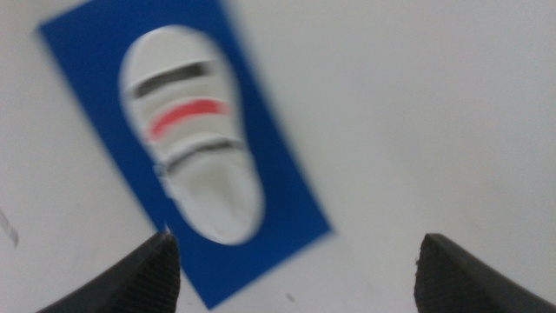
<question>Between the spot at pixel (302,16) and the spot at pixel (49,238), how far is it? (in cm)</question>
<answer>Best guess: 19.3 centimeters.</answer>
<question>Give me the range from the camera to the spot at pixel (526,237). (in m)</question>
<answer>Roughly 0.287 meters.</answer>
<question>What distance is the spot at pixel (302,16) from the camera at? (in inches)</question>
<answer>8.9 inches, roughly.</answer>
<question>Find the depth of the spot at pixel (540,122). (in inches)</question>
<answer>Approximately 10.7 inches.</answer>
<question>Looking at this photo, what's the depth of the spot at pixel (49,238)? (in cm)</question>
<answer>Estimated at 22.6 centimeters.</answer>
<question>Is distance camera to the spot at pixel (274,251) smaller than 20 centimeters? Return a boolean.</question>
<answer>false</answer>
